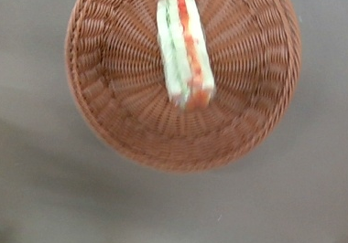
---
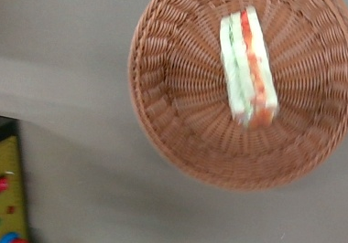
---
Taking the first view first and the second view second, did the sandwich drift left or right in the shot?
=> right
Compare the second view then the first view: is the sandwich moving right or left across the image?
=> left
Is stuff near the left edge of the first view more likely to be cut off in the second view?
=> no
